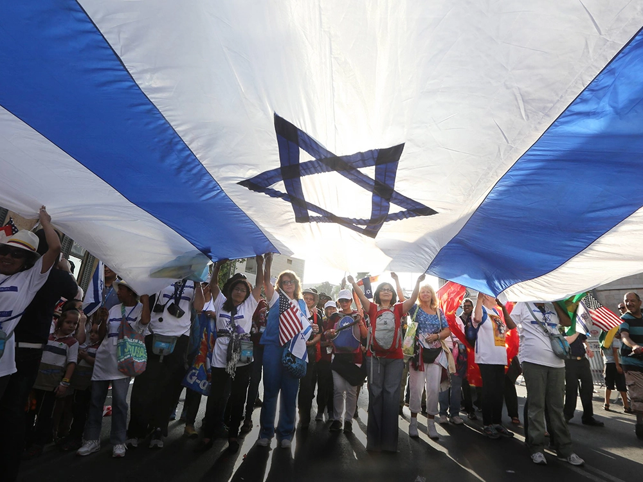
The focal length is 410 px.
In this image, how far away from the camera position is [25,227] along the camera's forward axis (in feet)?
37.0

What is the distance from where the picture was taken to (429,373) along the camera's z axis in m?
5.92

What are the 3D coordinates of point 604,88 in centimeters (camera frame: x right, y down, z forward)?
(131, -71, 181)

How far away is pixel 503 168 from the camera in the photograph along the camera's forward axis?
232cm

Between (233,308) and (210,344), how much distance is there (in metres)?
0.62

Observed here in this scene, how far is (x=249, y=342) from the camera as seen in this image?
5189mm

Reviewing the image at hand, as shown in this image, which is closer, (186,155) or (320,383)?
(186,155)

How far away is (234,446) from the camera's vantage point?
488 centimetres

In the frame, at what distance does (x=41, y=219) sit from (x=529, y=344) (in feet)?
15.9

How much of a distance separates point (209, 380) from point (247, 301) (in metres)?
1.13

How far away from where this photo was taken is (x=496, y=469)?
13.9 ft

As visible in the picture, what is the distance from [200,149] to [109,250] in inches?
60.9

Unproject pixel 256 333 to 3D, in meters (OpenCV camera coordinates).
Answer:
(-0.83, 1.22, 5.53)

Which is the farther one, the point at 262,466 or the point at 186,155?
the point at 262,466

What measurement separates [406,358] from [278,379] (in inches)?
81.9

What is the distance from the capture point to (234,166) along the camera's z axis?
272cm

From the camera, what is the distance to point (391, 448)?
4.85m

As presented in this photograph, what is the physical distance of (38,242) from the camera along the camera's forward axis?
3427 mm

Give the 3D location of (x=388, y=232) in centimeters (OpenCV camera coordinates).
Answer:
(53, -6, 320)

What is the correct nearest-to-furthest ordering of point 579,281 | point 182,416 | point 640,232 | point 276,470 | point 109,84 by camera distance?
point 109,84
point 640,232
point 579,281
point 276,470
point 182,416

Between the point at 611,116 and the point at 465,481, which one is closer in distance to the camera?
the point at 611,116

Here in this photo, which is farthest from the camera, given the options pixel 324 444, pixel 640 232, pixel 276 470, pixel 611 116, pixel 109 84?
pixel 324 444

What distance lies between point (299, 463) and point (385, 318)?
189 centimetres
